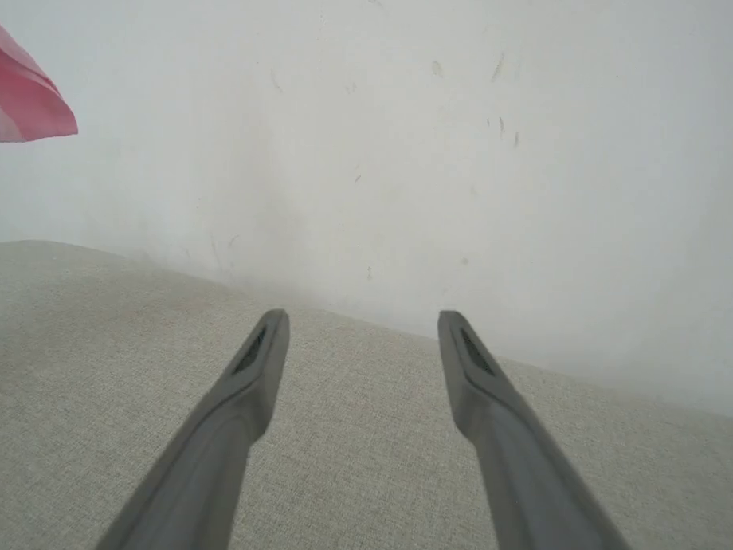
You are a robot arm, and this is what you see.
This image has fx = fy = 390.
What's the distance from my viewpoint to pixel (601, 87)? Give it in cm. 38.6 centimetres
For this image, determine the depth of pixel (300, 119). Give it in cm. 50.9 centimetres
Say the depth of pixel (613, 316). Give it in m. 0.457 metres
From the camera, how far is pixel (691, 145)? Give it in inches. 14.8 inches
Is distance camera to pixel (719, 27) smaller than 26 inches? yes
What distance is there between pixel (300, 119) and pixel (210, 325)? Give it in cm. 28.9 centimetres
